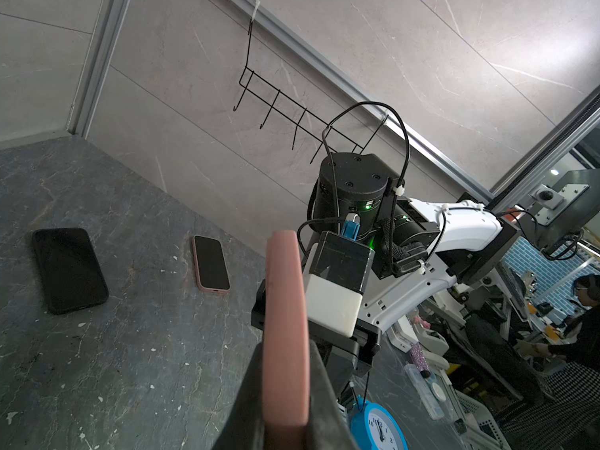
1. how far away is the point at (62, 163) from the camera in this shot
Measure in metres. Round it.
roughly 0.55 m
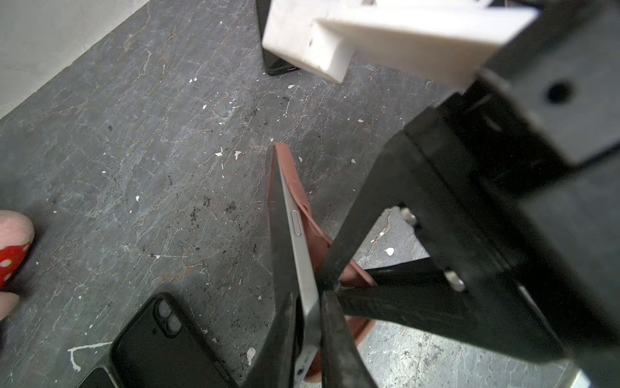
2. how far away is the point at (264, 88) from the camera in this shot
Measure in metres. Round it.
roughly 0.30 m
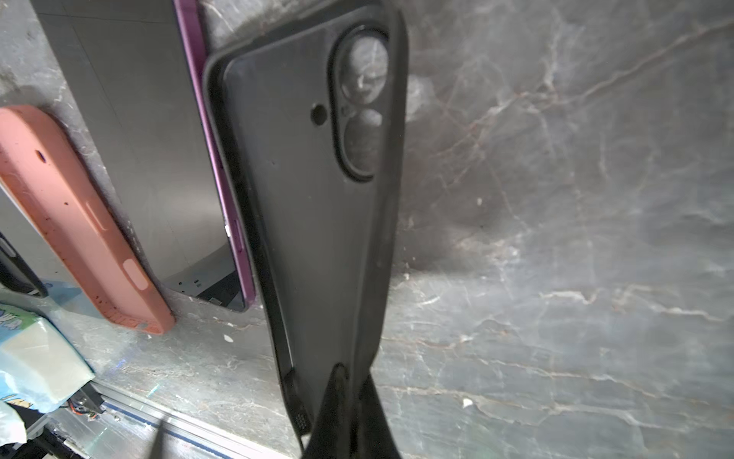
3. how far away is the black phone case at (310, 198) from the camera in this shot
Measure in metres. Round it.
roughly 0.11 m
